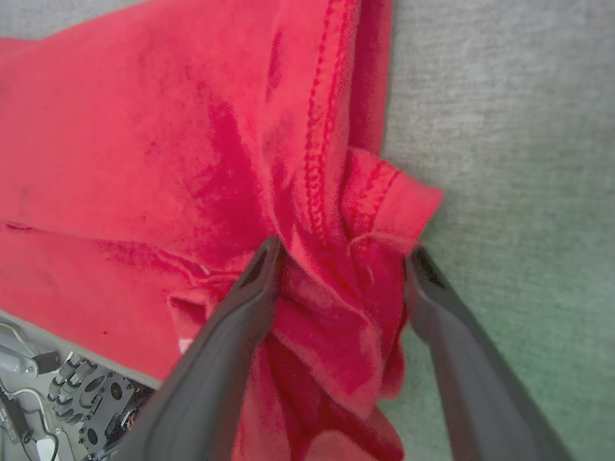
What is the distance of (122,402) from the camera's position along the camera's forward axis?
17.56 inches

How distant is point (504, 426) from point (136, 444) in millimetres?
64

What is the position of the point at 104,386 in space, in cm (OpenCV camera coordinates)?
(-28.9, 22.3, 46.4)

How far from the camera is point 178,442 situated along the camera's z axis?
0.183 feet

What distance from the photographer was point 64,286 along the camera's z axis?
18.3 cm

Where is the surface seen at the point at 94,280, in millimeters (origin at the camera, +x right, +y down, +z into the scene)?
(-108, 26, 167)

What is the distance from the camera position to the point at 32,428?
36.34 inches

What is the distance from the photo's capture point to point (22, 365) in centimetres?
86.8

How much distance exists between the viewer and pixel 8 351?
2.948 feet

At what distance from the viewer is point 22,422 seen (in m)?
0.949

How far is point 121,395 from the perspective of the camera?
448 mm

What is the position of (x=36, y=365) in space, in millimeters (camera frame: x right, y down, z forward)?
(-690, 346, 832)

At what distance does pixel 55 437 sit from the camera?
2.734 ft
